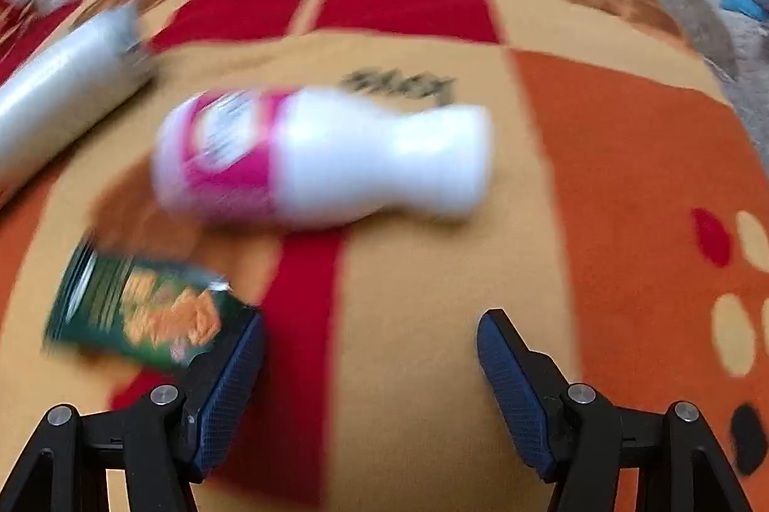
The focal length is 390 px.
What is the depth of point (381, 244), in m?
0.145
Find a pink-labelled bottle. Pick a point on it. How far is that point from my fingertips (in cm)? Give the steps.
Where the fingertips would meet: pixel (368, 325), depth ≈ 12.9 cm
Pink-labelled bottle: pixel (317, 156), depth ≈ 12.0 cm
Forward = object depth - fingertip depth = 12.0 - 12.9 = -0.9 cm
Right of the fingertips ≈ -1.6 cm
Down from the fingertips ≈ -5.6 cm
Straight-line distance = √(forward² + right² + down²) = √((-0.9)² + (-1.6)² + (-5.6)²) = 5.9 cm
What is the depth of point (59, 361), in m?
0.123
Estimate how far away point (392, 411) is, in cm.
11.2
